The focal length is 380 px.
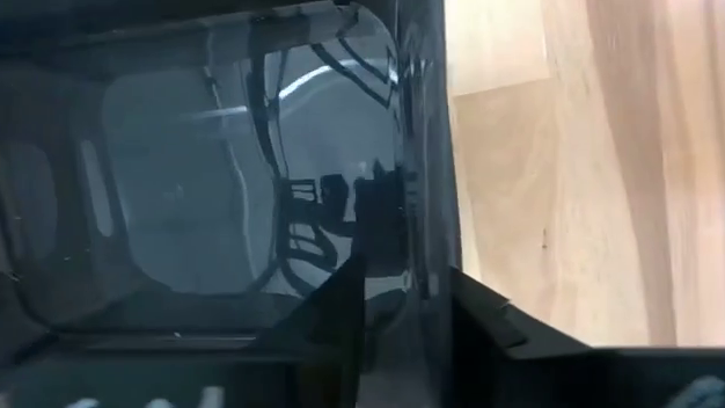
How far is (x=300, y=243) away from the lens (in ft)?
0.633

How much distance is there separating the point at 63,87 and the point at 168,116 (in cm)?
5.6

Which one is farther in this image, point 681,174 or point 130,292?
point 130,292

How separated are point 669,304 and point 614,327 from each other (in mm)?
29

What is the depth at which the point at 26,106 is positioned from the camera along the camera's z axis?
0.192 metres

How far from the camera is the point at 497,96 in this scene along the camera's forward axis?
183 mm

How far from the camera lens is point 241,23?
0.181 m

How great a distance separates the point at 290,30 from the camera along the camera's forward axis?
0.180m

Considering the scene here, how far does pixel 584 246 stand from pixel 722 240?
0.063m

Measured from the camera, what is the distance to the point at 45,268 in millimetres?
205

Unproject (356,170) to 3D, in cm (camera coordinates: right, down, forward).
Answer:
(-0.3, -1.6, 18.5)

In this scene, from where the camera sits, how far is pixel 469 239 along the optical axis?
0.196 metres

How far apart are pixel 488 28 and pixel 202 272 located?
0.190 metres

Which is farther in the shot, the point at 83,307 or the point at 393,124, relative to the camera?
the point at 83,307

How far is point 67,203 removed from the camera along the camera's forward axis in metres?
0.199

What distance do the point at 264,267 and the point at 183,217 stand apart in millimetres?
50

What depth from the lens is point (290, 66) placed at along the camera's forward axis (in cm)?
18.2

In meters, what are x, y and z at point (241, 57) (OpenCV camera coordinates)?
(-0.059, -0.071, 0.182)

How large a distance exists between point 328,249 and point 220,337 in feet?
0.256

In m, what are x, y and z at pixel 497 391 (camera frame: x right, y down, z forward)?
(0.023, 0.031, 0.062)
